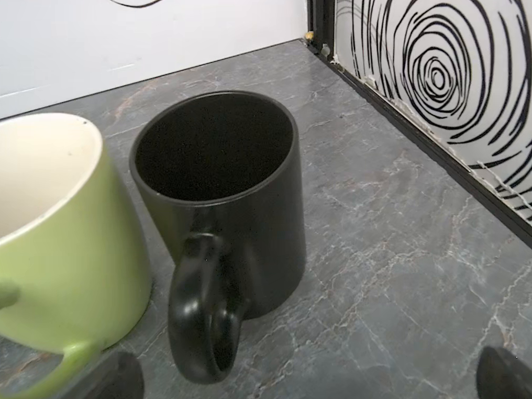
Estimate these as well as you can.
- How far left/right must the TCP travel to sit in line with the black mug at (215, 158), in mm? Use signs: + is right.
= -52
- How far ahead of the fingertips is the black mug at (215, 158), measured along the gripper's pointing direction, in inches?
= 5.0
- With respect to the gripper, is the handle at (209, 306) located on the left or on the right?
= left
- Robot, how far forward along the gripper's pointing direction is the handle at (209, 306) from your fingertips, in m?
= 0.037
